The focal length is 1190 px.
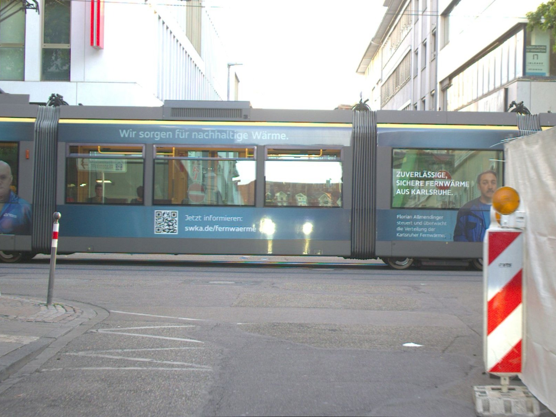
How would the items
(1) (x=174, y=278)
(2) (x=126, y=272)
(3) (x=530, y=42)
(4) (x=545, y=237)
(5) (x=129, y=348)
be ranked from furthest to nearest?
1. (3) (x=530, y=42)
2. (2) (x=126, y=272)
3. (1) (x=174, y=278)
4. (5) (x=129, y=348)
5. (4) (x=545, y=237)

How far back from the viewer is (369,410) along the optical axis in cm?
870

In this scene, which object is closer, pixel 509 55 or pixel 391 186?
pixel 391 186

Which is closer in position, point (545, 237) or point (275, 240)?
point (545, 237)

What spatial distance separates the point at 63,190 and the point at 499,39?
67.8ft

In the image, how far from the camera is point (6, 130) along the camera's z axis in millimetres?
24644

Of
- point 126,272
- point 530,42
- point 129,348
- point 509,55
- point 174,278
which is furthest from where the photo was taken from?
point 509,55

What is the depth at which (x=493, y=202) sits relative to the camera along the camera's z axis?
24.2 m

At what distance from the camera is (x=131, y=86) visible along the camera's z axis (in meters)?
35.2

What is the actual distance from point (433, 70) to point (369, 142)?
3923 centimetres

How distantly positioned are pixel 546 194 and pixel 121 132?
17178mm

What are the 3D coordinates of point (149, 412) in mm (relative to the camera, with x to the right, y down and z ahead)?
(-922, 1452, 8566)

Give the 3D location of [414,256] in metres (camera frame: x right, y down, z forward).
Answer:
(2.80, 0.97, 24.41)

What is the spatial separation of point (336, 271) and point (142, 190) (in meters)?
4.34

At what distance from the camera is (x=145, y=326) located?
13955 mm

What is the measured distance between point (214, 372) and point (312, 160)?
15903 millimetres

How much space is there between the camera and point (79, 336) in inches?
499

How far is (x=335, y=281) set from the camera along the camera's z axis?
22.3 meters

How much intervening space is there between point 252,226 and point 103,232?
3.07 metres

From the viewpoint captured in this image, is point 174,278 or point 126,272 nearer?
point 174,278

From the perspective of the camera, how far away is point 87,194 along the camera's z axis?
26.9 m

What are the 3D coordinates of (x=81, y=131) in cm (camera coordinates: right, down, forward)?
(-405, -158, 2464)

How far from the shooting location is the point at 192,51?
49.0 meters
